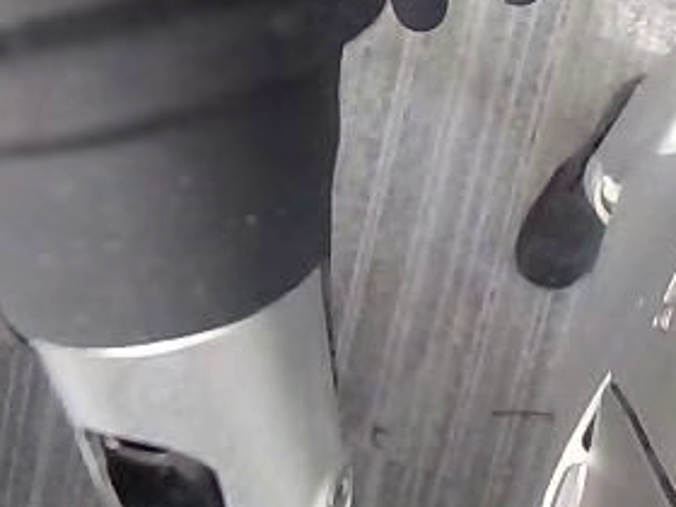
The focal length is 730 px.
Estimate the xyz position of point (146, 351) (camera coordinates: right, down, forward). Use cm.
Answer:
(-1.5, 0.8, 6.3)

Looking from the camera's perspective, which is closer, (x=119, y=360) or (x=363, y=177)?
(x=119, y=360)

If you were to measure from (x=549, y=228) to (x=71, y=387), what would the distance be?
1.844 ft

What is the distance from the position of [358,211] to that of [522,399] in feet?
0.714

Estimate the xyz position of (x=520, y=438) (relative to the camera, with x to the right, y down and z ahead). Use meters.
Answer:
(0.160, 0.162, 0.627)

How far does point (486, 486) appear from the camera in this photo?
0.642 metres

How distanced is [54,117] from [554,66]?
1.888ft

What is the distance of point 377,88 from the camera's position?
0.620 metres

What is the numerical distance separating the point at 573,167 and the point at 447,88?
4.87 inches

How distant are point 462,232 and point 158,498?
560 mm

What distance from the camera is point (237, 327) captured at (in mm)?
64

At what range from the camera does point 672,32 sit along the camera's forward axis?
0.545 m

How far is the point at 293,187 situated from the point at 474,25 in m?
0.569

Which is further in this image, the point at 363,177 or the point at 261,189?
the point at 363,177

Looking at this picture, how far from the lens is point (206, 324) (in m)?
0.063

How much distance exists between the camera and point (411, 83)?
611 mm

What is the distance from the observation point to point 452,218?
617mm

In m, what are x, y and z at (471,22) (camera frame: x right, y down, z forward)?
(0.111, -0.190, 0.589)

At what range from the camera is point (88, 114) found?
2.04 inches

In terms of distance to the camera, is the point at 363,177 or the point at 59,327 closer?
the point at 59,327

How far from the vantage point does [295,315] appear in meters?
0.067
